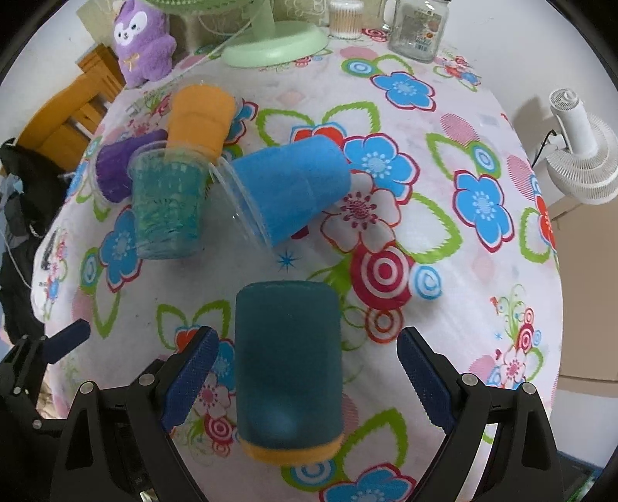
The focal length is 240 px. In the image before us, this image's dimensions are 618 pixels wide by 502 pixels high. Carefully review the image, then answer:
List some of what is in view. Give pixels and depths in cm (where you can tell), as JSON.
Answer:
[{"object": "purple plush toy", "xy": [140, 38]}, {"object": "glass jar", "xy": [419, 29]}, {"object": "orange cup", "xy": [200, 116], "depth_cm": 16.0}, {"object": "flowered tablecloth", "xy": [444, 185], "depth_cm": 18.6}, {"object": "purple cup", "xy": [120, 169], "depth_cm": 15.8}, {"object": "cotton-swab tub", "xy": [345, 17]}]

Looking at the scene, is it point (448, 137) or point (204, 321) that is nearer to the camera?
point (204, 321)

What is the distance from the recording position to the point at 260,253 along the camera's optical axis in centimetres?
18.5

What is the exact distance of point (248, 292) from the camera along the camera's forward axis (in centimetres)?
13.2

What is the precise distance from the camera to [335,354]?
126 mm

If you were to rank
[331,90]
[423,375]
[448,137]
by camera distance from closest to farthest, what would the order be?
[423,375] < [448,137] < [331,90]

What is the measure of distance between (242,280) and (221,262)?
0.025 m

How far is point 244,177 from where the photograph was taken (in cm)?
12.1

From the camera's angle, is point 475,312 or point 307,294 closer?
point 307,294

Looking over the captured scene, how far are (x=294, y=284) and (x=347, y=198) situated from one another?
9.7 cm

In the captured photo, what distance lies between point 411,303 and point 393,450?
12.6 cm

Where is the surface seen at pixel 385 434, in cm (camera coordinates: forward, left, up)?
(14.6, -6.2, -13.5)

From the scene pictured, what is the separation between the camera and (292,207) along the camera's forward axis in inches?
5.45

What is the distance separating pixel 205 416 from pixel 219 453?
0.039 metres

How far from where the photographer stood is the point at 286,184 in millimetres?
132

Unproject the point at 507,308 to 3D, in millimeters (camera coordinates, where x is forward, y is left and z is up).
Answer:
(157, -183, -41)

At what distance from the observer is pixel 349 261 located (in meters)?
0.178

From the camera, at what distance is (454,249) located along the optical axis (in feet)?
0.567
